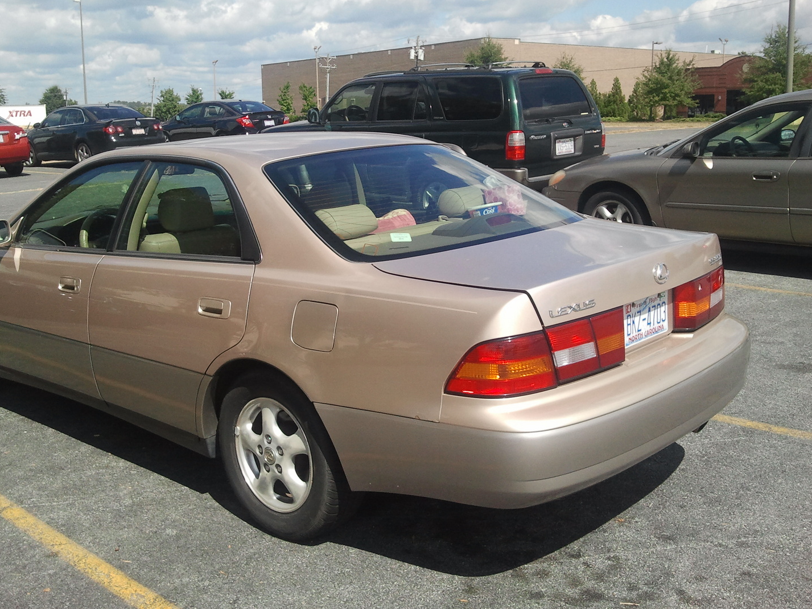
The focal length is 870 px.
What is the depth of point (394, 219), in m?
3.629
